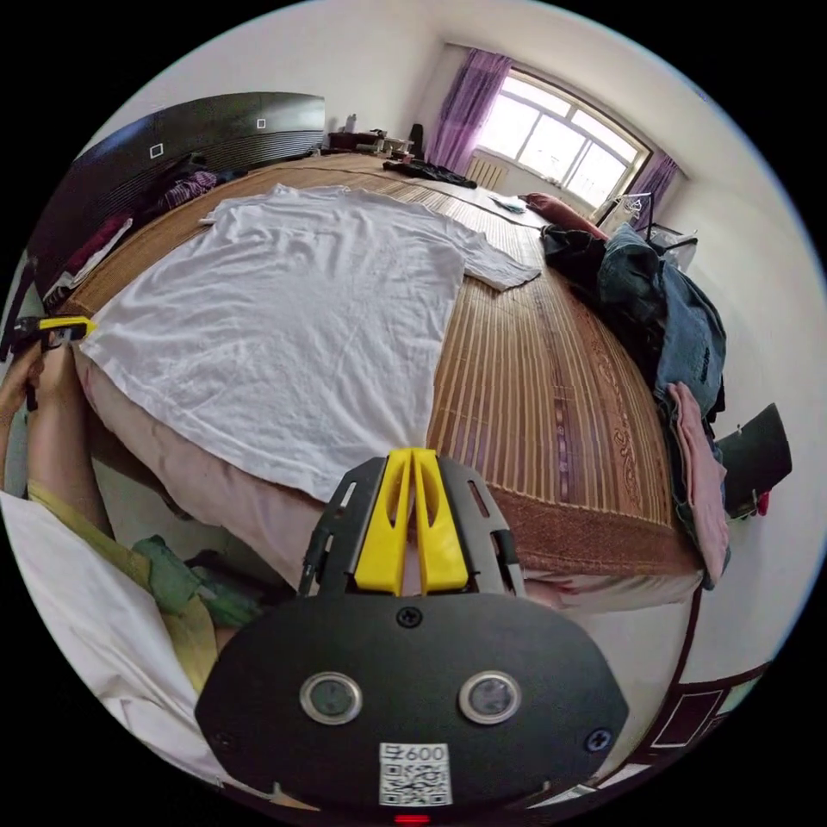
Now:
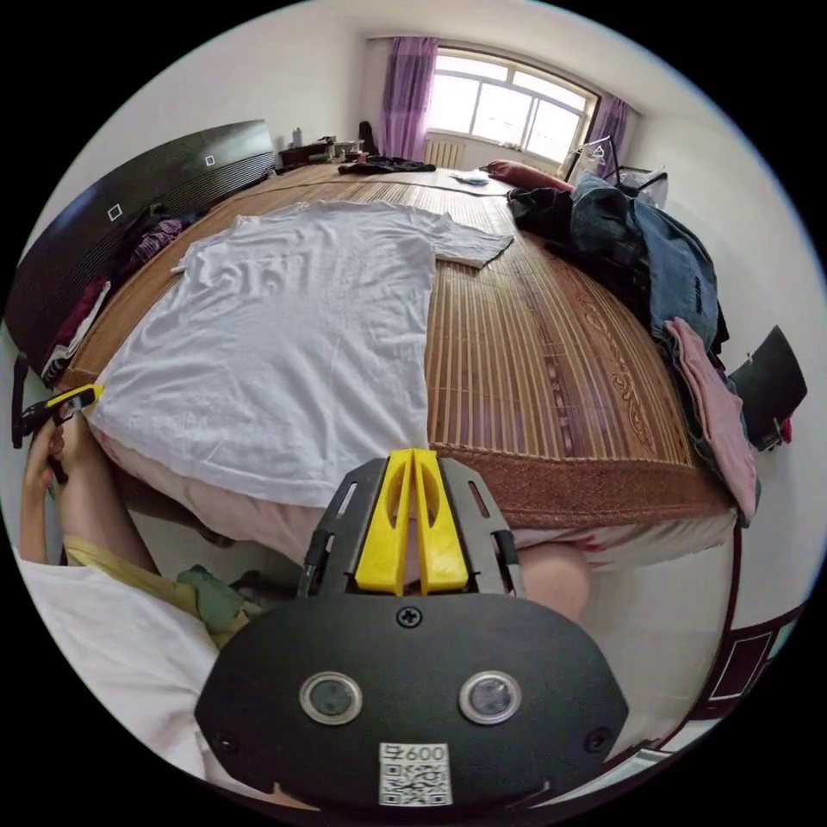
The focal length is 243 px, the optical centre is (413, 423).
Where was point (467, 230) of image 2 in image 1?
[497, 253]
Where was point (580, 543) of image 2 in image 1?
[557, 584]
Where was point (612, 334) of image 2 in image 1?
[620, 388]
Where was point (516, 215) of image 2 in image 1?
[548, 251]
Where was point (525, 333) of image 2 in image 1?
[540, 371]
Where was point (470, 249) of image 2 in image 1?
[497, 272]
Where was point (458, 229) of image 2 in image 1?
[489, 250]
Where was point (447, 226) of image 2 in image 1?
[480, 244]
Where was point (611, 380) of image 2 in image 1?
[612, 433]
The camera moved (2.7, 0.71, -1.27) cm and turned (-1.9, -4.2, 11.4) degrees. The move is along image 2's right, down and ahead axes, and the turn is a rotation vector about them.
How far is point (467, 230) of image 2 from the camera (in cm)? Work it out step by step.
Match in image 1: (497, 253)
Lens distortion: too large to triangulate
Depth ≈ 52.8 cm
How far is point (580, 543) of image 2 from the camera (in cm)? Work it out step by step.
Match in image 1: (557, 584)
Lens distortion: too large to triangulate
Depth ≈ 22.8 cm
